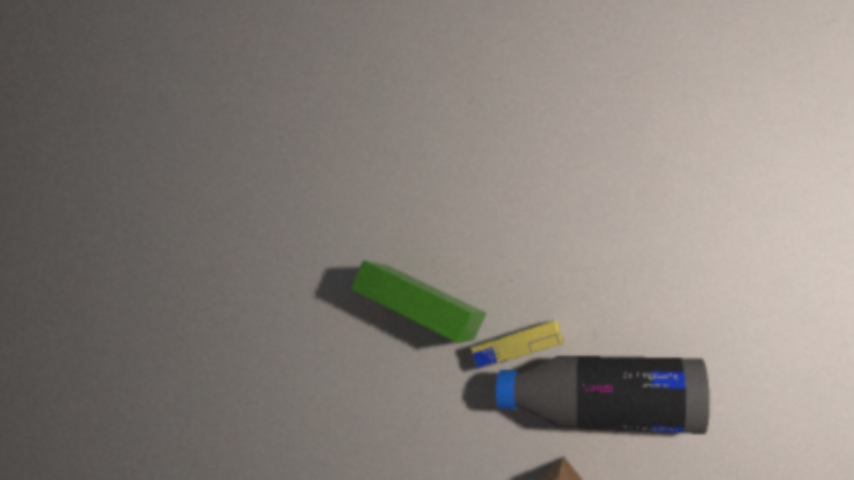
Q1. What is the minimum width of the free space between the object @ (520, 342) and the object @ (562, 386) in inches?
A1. 0.2

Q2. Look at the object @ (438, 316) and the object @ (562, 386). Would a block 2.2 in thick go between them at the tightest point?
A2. no

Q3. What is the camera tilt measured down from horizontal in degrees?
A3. 70

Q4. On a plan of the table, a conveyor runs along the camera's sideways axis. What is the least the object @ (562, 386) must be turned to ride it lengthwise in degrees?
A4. 1

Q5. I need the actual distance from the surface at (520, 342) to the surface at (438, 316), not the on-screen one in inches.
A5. 2.7

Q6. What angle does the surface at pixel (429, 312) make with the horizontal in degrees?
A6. 0

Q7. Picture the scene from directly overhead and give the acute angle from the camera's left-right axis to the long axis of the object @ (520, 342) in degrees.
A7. 18

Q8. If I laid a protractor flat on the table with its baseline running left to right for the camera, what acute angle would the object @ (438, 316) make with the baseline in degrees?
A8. 26

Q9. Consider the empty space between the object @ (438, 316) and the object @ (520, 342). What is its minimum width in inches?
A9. 0.2

